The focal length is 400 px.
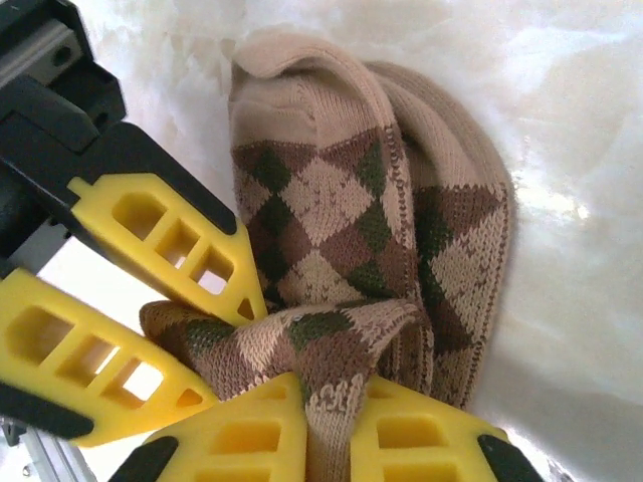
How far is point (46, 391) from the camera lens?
0.08m

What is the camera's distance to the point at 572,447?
0.294 ft

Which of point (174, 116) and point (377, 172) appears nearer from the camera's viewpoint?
point (377, 172)

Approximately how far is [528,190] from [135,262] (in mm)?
95

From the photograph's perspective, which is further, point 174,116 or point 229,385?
point 174,116

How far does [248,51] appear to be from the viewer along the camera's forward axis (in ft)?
0.43

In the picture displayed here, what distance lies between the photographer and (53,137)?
0.09 metres

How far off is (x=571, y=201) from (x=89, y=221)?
10.8 centimetres

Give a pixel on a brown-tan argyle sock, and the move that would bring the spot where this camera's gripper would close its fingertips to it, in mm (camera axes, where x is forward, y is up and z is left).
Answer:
[342,210], offset (18, 45, -5)

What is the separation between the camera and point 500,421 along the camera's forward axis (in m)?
0.10

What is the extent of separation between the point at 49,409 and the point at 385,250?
0.08 metres

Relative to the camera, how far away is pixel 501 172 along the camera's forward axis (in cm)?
9.3

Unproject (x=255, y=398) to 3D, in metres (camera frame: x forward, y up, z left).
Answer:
(0.077, -0.030, 0.013)

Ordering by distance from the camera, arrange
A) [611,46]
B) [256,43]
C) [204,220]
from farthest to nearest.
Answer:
1. [256,43]
2. [204,220]
3. [611,46]

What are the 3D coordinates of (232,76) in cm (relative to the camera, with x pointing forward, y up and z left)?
(14.4, 6.2, 3.3)

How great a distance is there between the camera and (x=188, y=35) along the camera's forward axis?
0.17 metres

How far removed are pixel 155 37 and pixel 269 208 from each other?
0.12 meters

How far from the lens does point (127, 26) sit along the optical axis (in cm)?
19.7
